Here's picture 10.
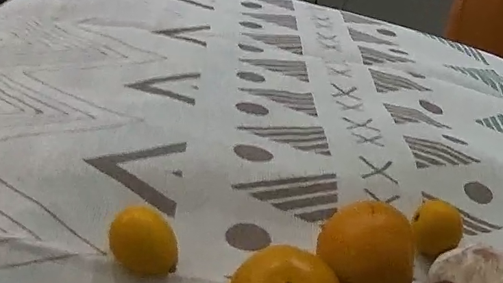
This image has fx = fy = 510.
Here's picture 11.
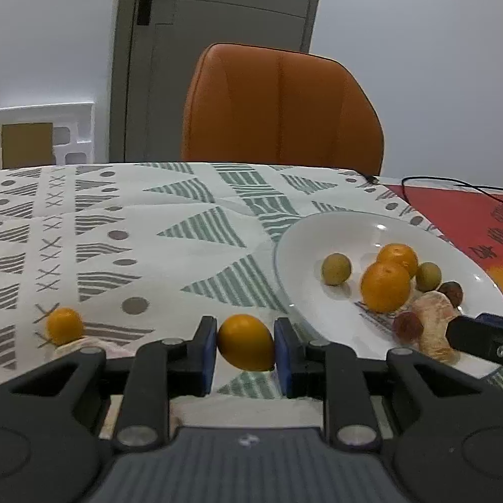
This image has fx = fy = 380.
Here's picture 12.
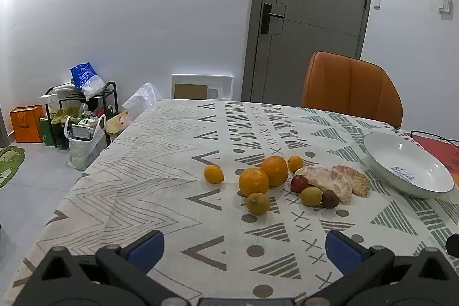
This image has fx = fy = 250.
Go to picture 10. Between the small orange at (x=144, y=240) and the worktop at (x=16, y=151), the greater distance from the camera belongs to the worktop.
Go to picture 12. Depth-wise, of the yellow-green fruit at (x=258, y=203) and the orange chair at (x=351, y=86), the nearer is the yellow-green fruit.
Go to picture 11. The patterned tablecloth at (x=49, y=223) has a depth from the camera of 32.0 centimeters.
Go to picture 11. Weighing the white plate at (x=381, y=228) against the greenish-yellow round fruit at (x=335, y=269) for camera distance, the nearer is the greenish-yellow round fruit.
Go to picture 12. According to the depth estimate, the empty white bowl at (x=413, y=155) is 44.5 centimeters from the camera.
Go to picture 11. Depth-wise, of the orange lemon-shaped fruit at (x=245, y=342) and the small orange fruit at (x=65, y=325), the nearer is the orange lemon-shaped fruit.
